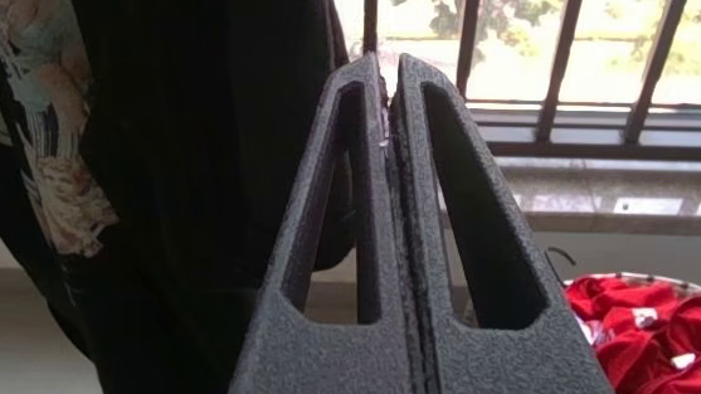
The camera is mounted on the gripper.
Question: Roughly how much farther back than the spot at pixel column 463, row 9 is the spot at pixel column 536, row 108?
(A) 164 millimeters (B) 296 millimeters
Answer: (A)

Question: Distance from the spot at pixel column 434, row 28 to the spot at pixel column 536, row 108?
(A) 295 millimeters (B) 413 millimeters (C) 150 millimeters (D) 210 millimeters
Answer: (D)

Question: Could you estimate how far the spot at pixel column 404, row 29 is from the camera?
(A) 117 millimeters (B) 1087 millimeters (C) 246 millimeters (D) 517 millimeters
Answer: (B)

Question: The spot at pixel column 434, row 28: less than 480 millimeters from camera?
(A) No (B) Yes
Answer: (A)

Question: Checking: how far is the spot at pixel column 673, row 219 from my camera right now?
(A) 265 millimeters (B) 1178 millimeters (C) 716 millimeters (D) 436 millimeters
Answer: (B)

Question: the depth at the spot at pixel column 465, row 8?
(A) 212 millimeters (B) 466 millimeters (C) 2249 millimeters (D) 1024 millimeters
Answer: (D)

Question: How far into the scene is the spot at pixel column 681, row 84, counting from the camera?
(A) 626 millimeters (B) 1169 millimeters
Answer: (B)

